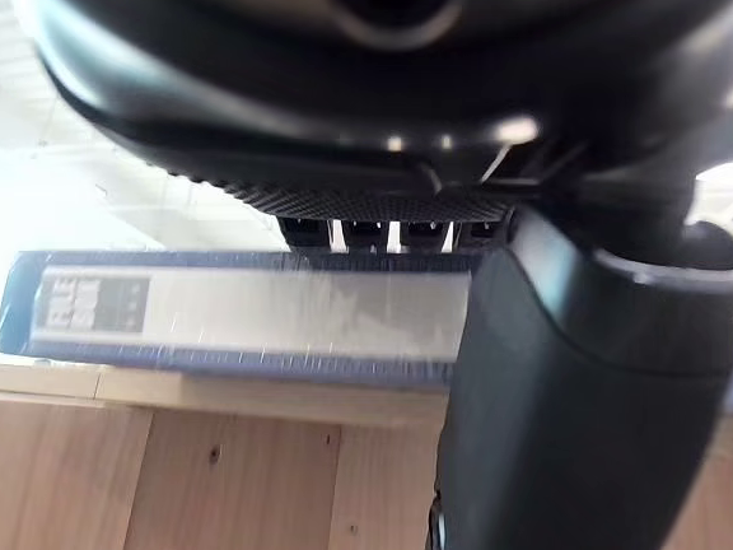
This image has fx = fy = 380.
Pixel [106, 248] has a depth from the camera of 0.143 meters.
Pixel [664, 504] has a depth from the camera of 0.044 meters.
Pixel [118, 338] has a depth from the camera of 0.134 meters.
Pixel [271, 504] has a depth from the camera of 0.306 meters.
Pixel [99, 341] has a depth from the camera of 0.135 meters.
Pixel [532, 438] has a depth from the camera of 0.046 meters.
